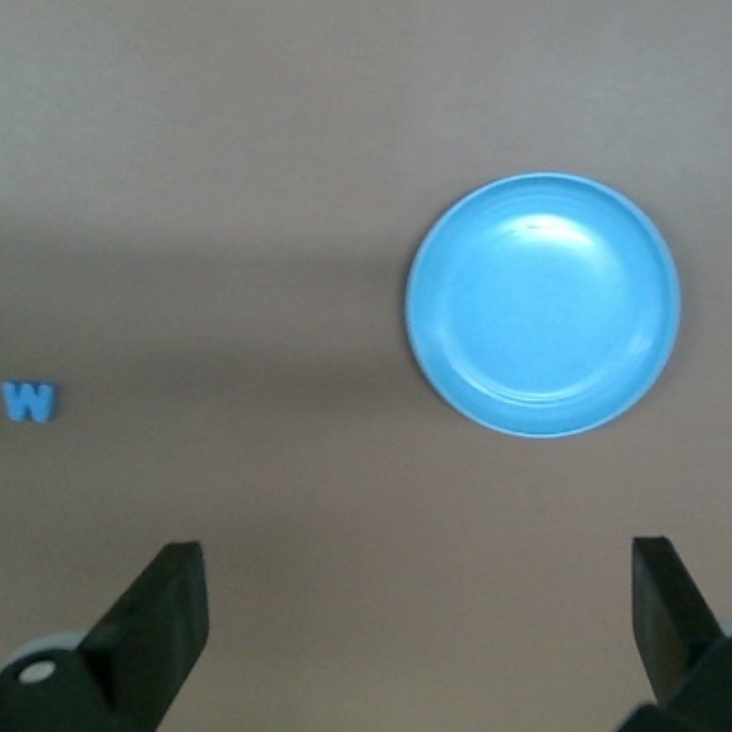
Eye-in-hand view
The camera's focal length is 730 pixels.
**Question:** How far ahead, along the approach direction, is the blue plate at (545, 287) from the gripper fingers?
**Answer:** 15.2 inches

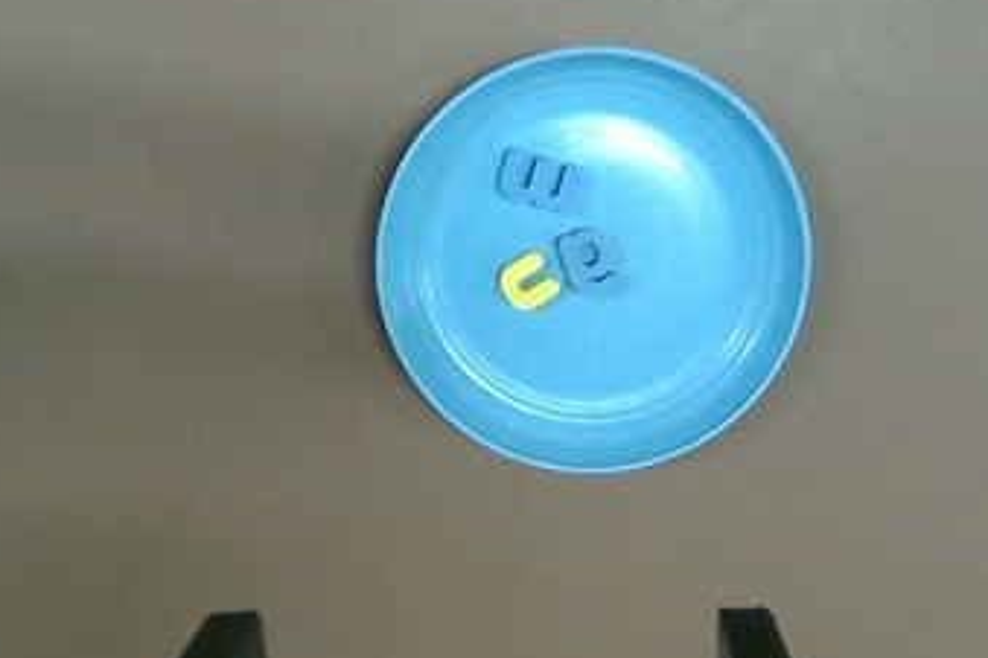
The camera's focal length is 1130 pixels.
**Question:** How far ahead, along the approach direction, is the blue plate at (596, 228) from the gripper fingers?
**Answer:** 14.5 inches

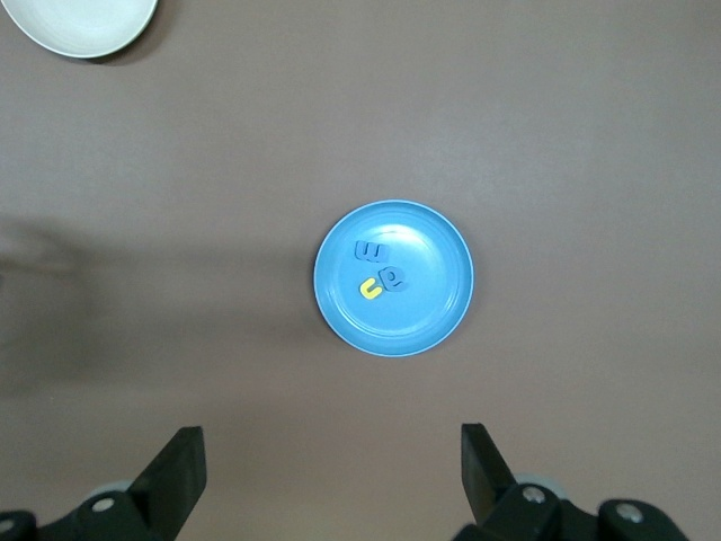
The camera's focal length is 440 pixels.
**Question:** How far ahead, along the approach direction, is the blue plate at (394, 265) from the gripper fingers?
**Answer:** 15.6 inches

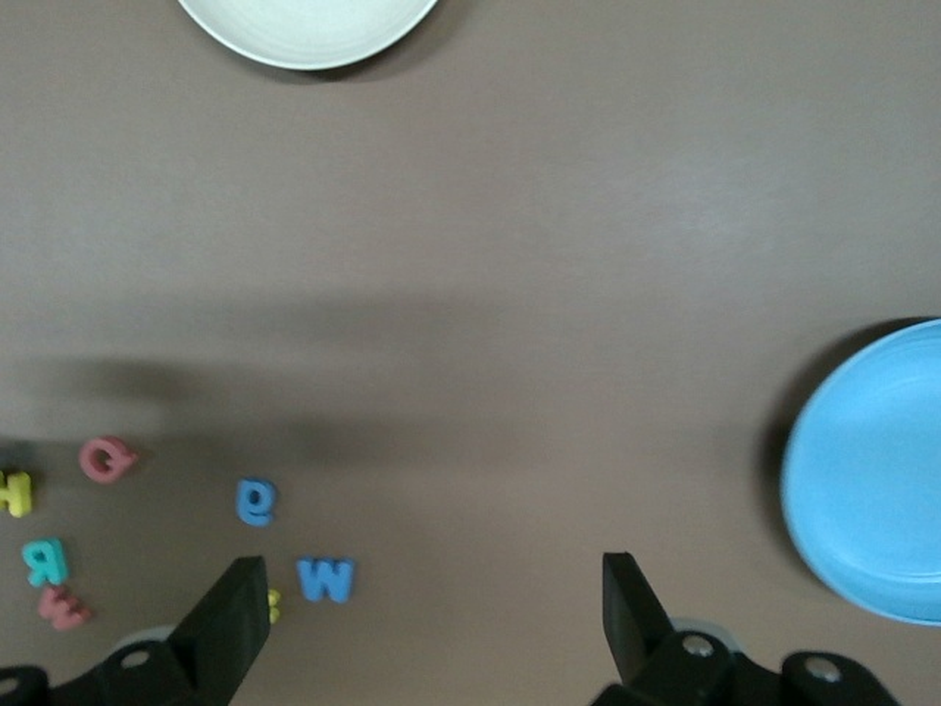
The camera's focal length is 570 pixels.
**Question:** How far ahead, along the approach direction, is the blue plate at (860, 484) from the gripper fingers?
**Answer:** 7.7 inches

